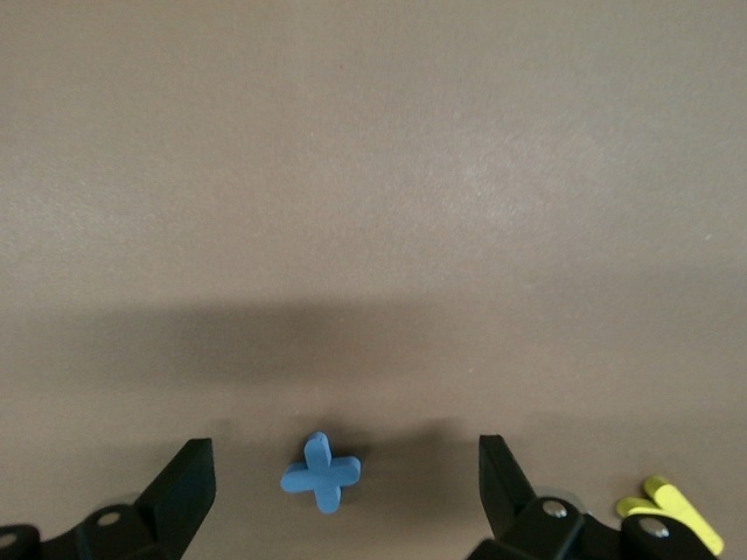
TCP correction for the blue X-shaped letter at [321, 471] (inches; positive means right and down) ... -0.4, +0.5
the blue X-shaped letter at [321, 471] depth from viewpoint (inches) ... 6.7
